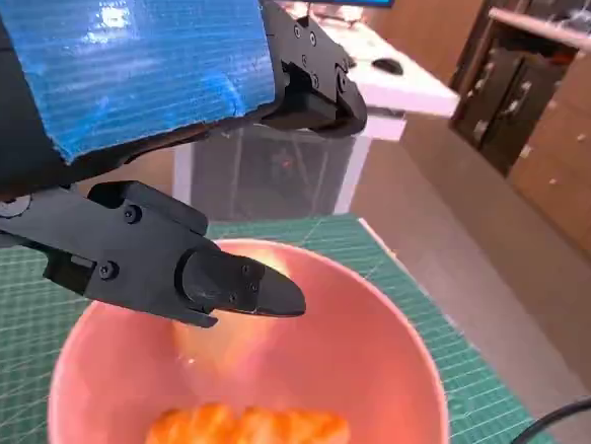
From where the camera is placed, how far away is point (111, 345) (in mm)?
214

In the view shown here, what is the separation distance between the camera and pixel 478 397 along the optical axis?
322 millimetres

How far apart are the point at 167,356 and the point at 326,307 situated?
0.111 m

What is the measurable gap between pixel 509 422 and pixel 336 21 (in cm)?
140.0

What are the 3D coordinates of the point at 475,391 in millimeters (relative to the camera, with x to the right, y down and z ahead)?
(147, 138, 326)

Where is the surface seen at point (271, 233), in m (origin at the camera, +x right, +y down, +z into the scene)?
(-0.029, 0.014, 0.463)

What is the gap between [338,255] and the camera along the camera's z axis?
17.56 inches

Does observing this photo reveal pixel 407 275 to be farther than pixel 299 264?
Yes

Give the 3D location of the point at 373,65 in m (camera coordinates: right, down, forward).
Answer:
(0.213, -0.429, 1.089)

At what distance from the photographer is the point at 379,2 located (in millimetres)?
956

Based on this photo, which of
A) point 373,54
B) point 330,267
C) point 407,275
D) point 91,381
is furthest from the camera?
point 373,54

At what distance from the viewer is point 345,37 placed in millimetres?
1283

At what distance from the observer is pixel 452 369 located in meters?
0.342

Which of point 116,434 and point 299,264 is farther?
point 299,264

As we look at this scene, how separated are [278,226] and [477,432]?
11.14 inches

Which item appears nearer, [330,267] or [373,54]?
[330,267]

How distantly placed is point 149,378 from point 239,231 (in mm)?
236

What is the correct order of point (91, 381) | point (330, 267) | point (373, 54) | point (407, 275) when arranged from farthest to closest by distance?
point (373, 54) → point (407, 275) → point (330, 267) → point (91, 381)

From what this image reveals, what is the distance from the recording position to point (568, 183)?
2.093m

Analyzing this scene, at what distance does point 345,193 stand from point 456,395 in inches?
46.63

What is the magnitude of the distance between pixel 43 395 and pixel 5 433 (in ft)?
0.090

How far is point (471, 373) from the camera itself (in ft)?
1.120

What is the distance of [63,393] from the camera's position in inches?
6.86
